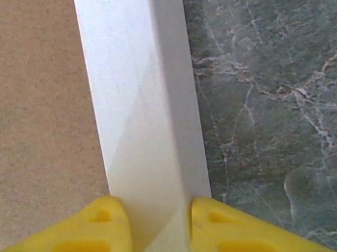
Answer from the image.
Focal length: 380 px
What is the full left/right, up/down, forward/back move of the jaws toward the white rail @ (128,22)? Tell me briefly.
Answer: 0.8 centimetres left, 4.7 centimetres up and 1.0 centimetres forward from the fingertips.
